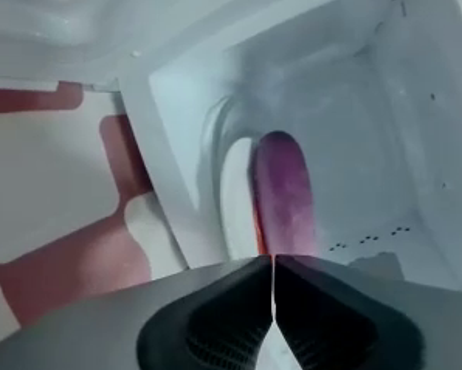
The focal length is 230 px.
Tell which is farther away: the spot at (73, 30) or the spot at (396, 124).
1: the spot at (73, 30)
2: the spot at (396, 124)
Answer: 2
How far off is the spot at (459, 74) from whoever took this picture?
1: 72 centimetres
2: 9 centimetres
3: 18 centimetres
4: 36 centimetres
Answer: 2
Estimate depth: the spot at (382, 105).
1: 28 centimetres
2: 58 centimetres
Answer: 1
